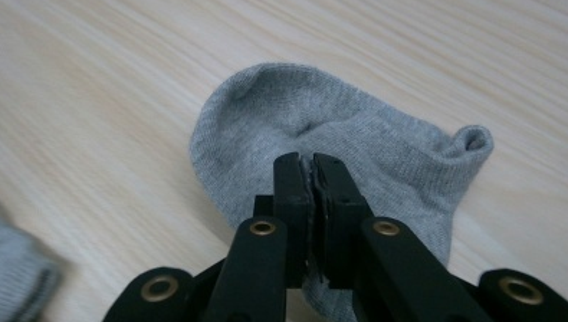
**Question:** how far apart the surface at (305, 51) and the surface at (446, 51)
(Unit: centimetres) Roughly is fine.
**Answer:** 7 cm

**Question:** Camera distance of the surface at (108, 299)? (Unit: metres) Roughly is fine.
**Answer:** 0.10 m

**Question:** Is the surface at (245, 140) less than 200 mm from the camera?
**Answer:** yes

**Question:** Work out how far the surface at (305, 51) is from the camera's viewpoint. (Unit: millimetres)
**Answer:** 146 mm

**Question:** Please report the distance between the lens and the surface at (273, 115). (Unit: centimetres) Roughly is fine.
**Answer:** 12 cm

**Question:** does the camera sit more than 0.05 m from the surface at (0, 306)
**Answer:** yes

